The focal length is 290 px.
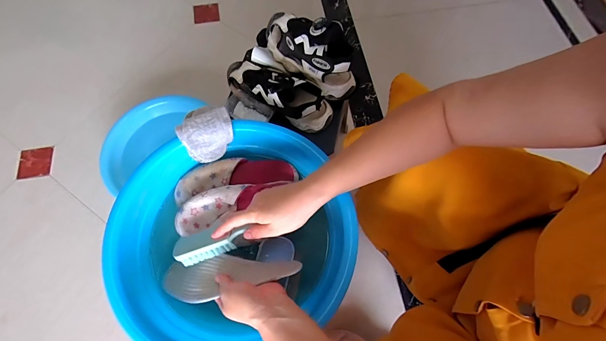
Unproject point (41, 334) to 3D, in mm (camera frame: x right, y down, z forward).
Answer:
(-657, 412, 733)

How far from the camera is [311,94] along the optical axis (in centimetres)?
61.0

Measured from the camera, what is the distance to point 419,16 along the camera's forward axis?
113.8cm

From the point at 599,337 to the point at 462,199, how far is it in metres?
0.271

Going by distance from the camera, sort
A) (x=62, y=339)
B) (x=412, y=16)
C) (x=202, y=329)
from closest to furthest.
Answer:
(x=202, y=329) → (x=62, y=339) → (x=412, y=16)

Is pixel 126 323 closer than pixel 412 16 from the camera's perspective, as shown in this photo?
Yes

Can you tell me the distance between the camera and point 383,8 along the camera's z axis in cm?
112.3

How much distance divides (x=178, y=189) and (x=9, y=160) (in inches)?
30.66

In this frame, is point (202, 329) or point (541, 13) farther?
point (541, 13)

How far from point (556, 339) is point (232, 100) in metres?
0.575

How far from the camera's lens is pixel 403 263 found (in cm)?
66.9

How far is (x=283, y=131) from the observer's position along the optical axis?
492 mm

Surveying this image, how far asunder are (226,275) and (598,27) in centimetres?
164.8

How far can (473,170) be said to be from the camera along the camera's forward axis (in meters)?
0.437

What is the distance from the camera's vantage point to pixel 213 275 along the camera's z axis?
438 millimetres

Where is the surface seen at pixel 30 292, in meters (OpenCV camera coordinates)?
(-0.719, 0.321, 0.770)

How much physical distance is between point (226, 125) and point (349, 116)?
0.560m

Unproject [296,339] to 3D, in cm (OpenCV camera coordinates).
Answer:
(-0.7, 19.1, 33.1)

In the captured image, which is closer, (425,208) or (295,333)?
(295,333)

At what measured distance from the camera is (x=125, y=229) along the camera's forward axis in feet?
1.472

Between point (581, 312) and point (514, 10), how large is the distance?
137.1 cm

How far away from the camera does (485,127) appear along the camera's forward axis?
320mm

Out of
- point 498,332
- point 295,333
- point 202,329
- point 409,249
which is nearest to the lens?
point 295,333
